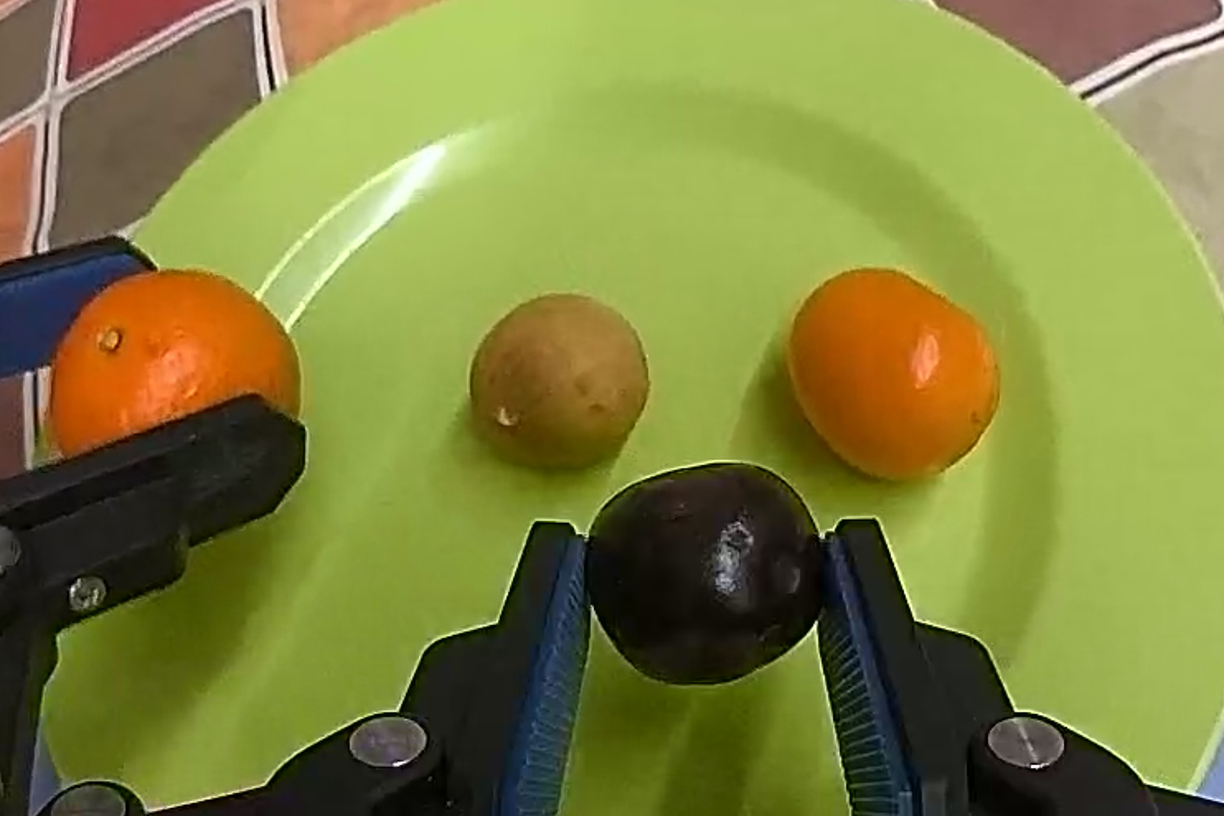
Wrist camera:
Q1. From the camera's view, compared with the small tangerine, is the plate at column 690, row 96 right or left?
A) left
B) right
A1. A) left

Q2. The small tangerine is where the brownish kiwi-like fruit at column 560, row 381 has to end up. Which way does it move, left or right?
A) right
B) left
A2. A) right

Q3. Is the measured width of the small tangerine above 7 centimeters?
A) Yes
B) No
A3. B) No

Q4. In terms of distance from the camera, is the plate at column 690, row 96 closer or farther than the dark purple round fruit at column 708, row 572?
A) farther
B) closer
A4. A) farther

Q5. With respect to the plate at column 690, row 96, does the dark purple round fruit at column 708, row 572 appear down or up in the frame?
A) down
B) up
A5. A) down

